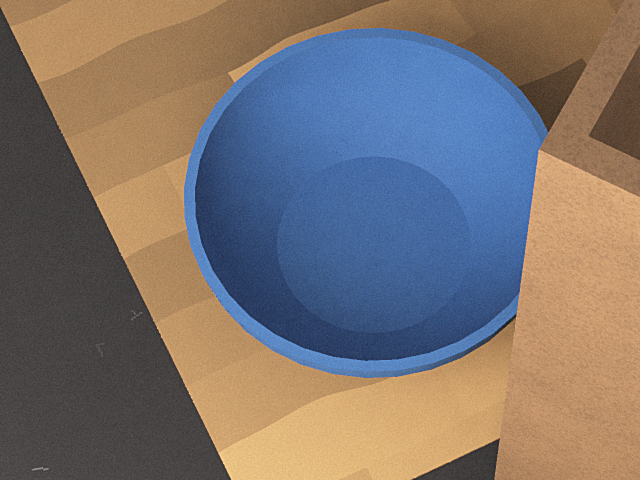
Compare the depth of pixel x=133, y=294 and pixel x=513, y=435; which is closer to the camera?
Measured from the camera, the closer of pixel x=133, y=294 and pixel x=513, y=435 is pixel x=513, y=435.
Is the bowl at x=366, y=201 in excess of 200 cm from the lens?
nope
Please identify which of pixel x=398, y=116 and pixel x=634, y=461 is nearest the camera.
In the comparison between pixel x=398, y=116 and pixel x=634, y=461, the closer to the camera is pixel x=634, y=461.
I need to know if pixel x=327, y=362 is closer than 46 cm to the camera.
nope
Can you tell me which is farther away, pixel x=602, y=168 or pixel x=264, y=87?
In this photo, of pixel x=602, y=168 and pixel x=264, y=87, the more distant one is pixel x=264, y=87.
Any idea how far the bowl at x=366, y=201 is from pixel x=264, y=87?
The bowl at x=366, y=201 and pixel x=264, y=87 sit about 4.5 cm from each other.
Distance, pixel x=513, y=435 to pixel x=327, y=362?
Going straight from pixel x=513, y=435 to pixel x=327, y=362 covers 6.4 cm.
